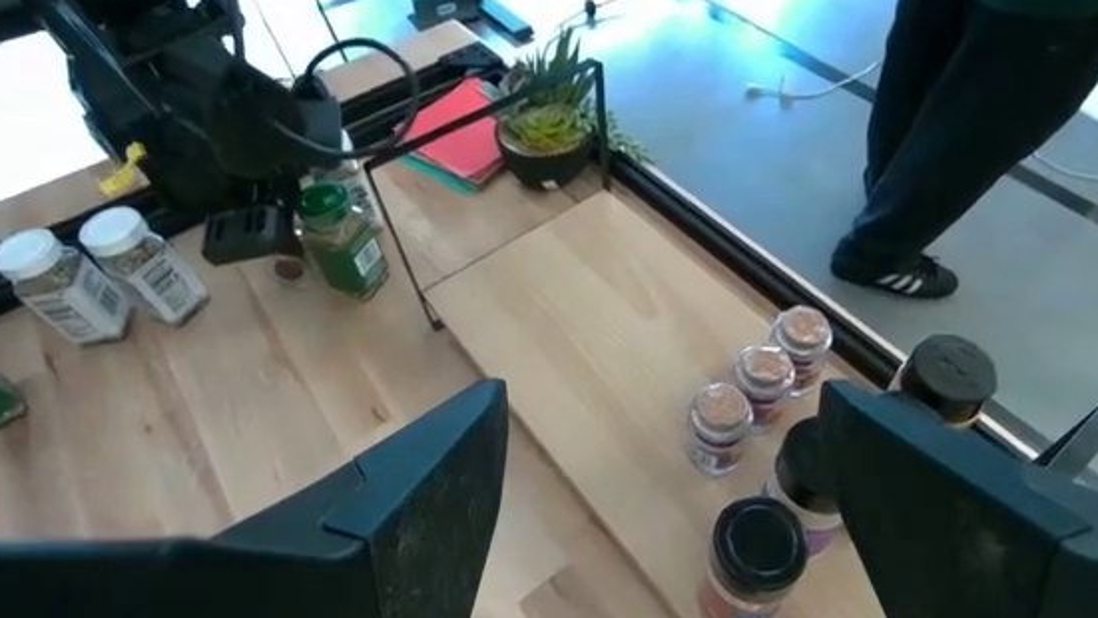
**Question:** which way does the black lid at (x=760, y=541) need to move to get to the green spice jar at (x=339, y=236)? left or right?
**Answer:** left

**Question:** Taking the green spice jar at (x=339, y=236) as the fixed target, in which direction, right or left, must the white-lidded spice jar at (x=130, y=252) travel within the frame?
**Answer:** right

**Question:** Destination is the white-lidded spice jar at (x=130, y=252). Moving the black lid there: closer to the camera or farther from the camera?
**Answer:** farther

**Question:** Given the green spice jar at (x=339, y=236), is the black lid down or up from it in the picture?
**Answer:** down

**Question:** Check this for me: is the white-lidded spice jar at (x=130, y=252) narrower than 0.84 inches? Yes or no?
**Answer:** No

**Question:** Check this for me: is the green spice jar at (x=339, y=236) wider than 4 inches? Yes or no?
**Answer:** No

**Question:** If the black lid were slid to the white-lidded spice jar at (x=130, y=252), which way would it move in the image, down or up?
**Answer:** up

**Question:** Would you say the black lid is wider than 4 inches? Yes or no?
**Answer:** No

